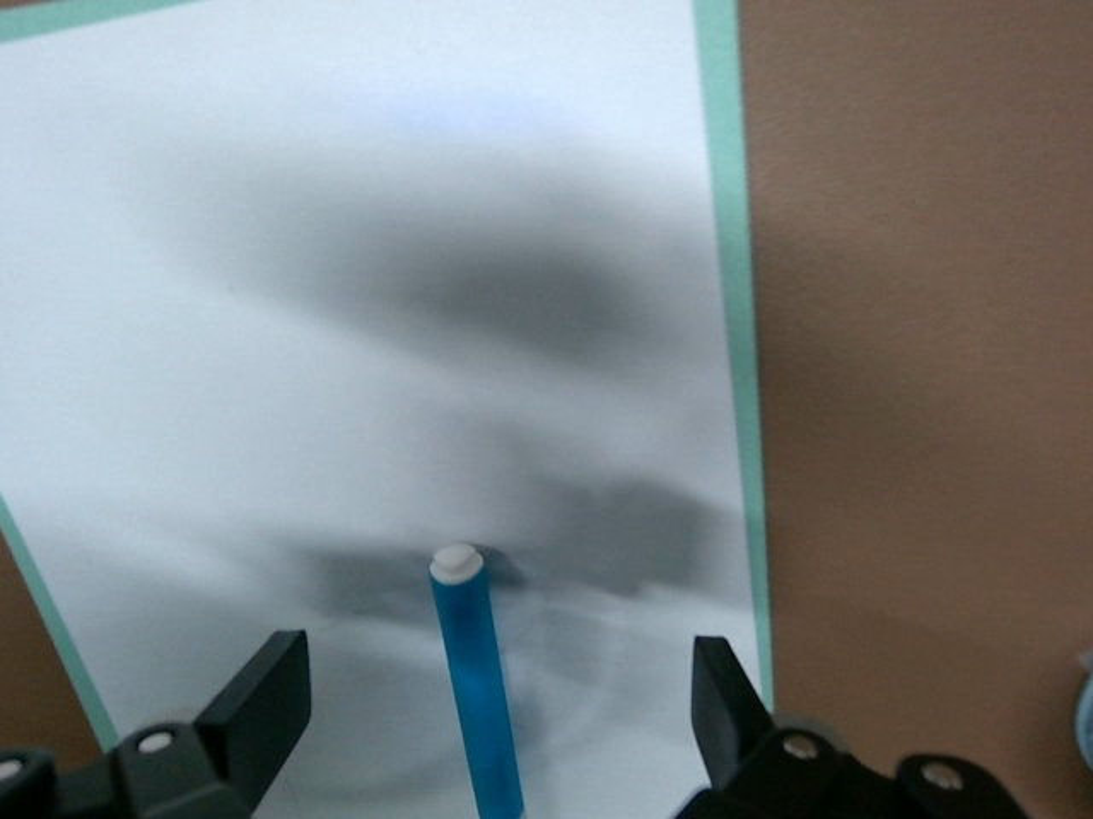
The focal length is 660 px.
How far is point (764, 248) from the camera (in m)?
0.169
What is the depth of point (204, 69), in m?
0.156
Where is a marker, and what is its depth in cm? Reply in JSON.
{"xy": [479, 681], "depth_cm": 19.4}
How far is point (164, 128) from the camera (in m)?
0.160
